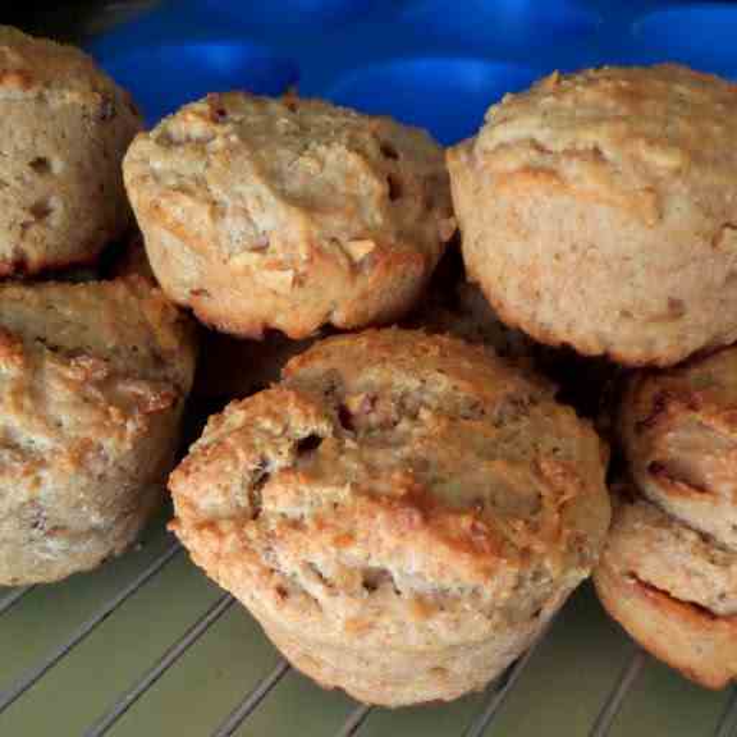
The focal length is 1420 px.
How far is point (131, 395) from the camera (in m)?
0.270
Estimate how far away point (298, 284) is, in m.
0.258
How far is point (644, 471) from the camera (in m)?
0.263
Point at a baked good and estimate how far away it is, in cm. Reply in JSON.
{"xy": [395, 510], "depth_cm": 22.9}
